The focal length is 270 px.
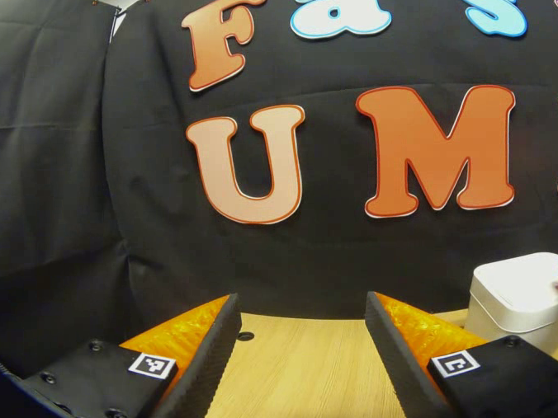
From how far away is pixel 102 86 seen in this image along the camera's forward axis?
871 mm

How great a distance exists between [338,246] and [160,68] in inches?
37.18

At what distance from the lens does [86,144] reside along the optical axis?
0.867 meters

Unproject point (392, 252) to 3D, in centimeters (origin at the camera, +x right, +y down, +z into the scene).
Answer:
(27.2, 12.6, 59.3)

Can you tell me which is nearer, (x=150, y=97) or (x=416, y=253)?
(x=416, y=253)

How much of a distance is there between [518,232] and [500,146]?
0.717ft

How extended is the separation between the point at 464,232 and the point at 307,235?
386 mm

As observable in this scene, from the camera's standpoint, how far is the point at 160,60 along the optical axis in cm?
80.0

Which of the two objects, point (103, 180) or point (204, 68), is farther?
point (103, 180)

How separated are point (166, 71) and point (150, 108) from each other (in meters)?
0.174

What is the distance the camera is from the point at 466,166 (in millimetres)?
447

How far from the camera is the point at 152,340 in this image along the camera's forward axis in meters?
0.104

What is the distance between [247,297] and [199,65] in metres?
0.868

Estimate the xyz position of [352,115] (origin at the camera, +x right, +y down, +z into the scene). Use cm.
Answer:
(16.4, -23.7, 53.9)

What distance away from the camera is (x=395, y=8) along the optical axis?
1.365ft

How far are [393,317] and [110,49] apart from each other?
1.426 m

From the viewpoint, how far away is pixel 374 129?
20.33 inches

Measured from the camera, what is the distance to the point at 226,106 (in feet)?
2.259

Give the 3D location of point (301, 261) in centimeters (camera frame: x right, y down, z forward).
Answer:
(6.0, 16.5, 70.7)

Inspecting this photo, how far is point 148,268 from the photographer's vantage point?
968mm
